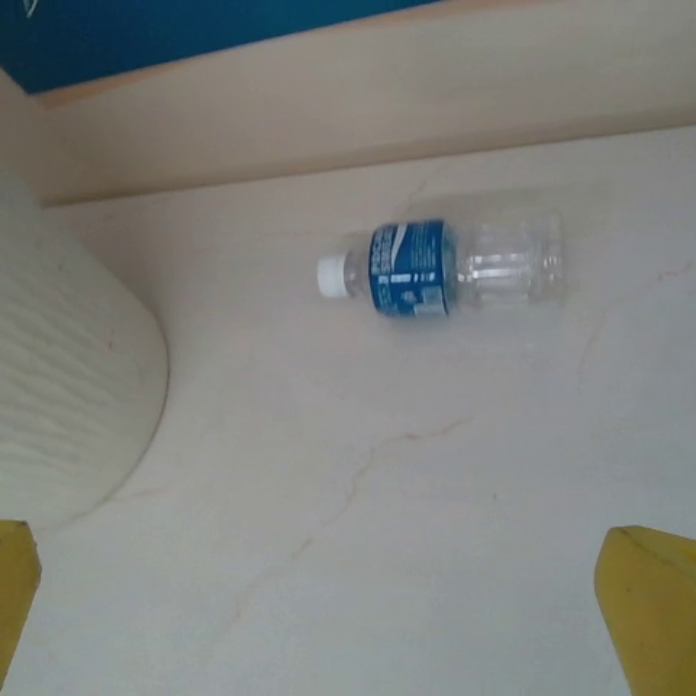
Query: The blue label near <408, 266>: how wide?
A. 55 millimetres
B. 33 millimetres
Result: A. 55 millimetres
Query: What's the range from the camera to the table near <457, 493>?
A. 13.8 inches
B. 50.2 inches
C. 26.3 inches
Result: A. 13.8 inches
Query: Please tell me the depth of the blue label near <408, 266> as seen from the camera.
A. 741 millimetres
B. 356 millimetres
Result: B. 356 millimetres
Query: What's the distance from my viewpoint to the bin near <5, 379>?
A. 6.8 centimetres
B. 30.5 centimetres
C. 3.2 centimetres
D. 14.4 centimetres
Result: B. 30.5 centimetres
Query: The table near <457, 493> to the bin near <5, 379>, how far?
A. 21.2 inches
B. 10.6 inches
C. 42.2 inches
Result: B. 10.6 inches
